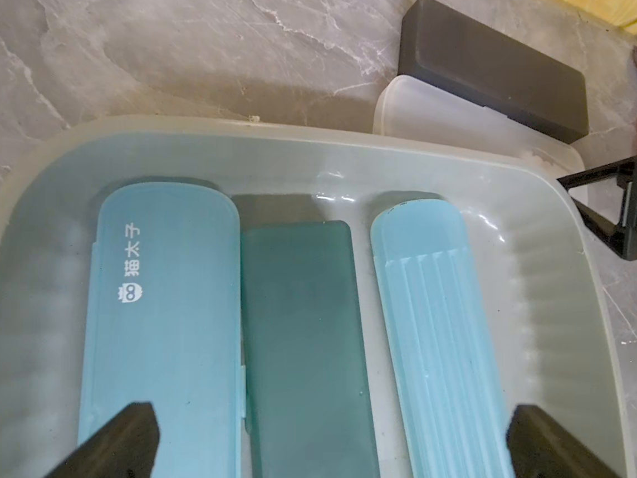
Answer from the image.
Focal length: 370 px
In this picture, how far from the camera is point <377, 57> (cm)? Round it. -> 31 cm
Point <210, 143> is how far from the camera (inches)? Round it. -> 7 in
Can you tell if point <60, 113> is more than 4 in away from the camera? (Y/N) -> Y
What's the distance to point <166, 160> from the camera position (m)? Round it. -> 0.19 m
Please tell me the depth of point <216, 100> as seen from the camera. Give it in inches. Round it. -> 10 in
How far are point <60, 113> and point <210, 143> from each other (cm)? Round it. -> 11 cm
